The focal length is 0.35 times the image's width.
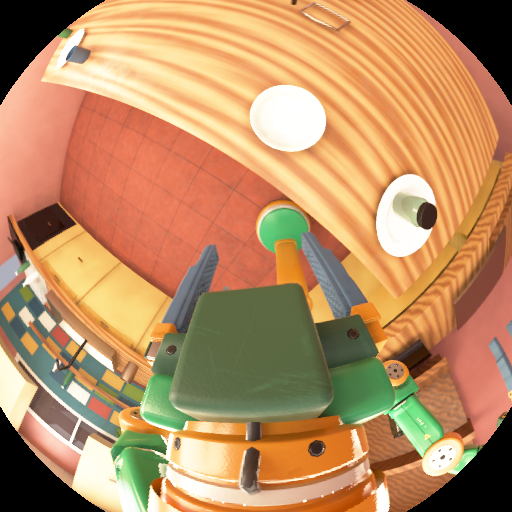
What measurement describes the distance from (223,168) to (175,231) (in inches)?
28.17

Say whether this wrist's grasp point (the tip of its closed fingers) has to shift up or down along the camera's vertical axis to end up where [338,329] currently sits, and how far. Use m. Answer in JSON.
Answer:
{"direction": "down", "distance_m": 0.036}

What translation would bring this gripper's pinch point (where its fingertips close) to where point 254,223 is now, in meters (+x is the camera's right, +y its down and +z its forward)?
(-0.015, -0.252, 1.257)

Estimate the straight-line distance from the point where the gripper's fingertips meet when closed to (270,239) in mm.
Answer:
1106

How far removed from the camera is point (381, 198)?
0.39 meters

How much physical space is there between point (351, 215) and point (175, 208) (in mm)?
1404

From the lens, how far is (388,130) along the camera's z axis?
0.968 feet

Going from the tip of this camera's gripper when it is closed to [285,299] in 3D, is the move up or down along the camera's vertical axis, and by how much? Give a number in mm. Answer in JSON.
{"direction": "down", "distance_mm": 20}

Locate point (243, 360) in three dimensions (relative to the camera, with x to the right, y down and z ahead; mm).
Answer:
(-2, 20, 31)

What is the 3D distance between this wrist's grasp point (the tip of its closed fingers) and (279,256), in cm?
90.6

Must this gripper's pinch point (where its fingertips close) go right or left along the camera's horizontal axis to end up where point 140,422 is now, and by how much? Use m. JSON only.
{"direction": "left", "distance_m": 0.111}

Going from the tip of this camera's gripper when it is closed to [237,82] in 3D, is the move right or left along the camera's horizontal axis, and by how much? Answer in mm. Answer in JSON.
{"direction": "left", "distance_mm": 47}

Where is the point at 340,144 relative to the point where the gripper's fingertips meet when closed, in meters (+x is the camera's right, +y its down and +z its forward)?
(0.202, -0.261, 0.173)

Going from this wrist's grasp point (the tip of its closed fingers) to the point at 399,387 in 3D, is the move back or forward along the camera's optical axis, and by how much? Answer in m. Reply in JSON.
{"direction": "forward", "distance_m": 0.023}

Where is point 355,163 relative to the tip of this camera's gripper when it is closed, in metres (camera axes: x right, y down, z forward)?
(0.246, -0.222, 0.189)

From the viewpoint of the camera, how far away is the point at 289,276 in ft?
2.82

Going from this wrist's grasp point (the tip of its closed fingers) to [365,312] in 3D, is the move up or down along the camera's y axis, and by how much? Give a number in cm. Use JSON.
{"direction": "down", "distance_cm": 3.5}

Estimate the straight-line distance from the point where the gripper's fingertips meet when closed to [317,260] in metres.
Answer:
0.07

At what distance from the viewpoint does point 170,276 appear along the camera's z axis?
1.77 m

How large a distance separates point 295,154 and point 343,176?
13.2cm
